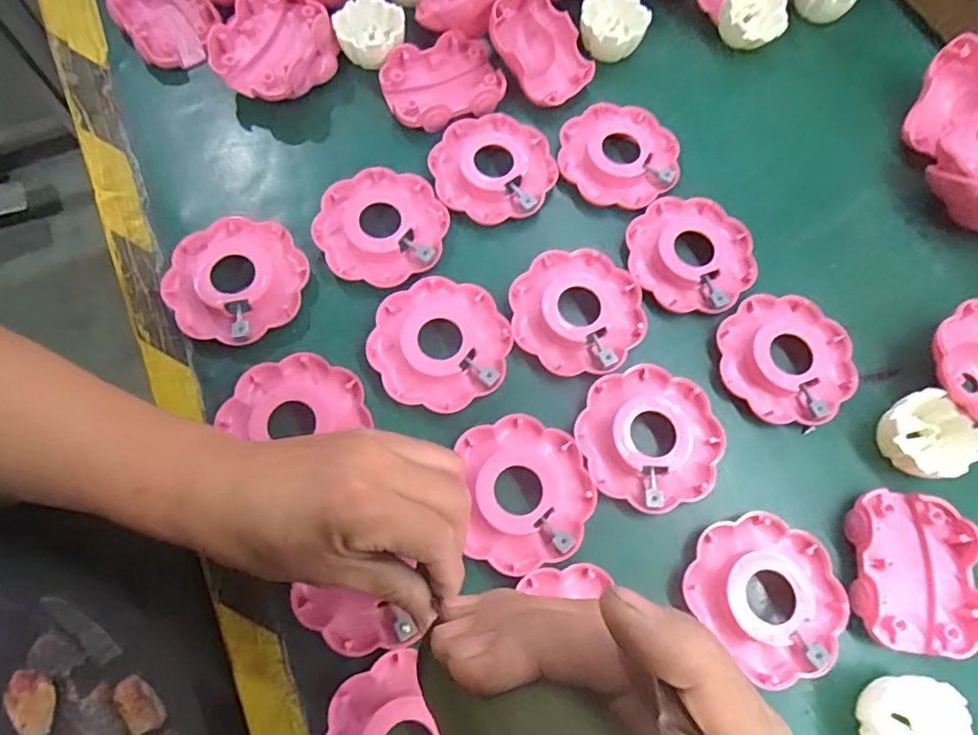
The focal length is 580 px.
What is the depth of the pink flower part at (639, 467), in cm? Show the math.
Endpoints: (574, 437), (725, 437)
Real size ≈ 9.0 cm
Apparent size = 725 - 574 = 151 px
Depth = focal length * real size / apparent size = 580 * 9.0 / 151 = 34.6 cm
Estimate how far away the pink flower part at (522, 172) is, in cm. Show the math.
Endpoints: (428, 167), (557, 167)
Real size ≈ 9.3 cm
Apparent size = 557 - 428 = 129 px
Depth = focal length * real size / apparent size = 580 * 9.3 / 129 = 41.8 cm
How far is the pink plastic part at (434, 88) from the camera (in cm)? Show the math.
Endpoints: (390, 110), (501, 70)
Real size ≈ 8.8 cm
Apparent size = sqrt((501 - 390)^2 + (110 - 70)^2) = 118 px
Depth = focal length * real size / apparent size = 580 * 8.8 / 118 = 43.3 cm
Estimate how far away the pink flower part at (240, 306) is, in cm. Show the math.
Endpoints: (160, 281), (307, 280)
Real size ≈ 9.5 cm
Apparent size = sqrt((307 - 160)^2 + (281 - 280)^2) = 147 px
Depth = focal length * real size / apparent size = 580 * 9.5 / 147 = 37.5 cm
